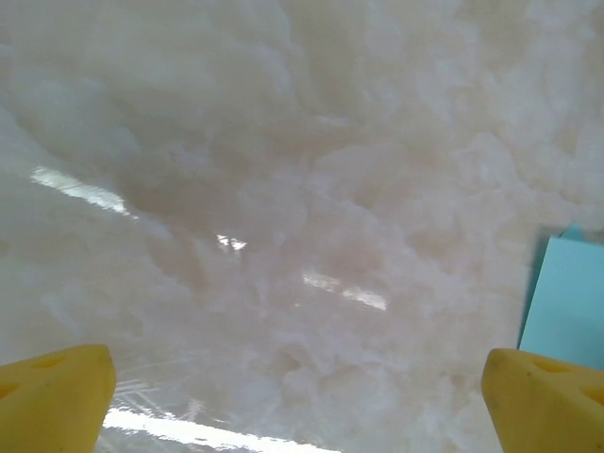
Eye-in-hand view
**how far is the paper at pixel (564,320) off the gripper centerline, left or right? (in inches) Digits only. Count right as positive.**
6.2

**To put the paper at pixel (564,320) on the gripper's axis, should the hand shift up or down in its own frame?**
down

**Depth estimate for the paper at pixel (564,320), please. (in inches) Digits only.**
8.5

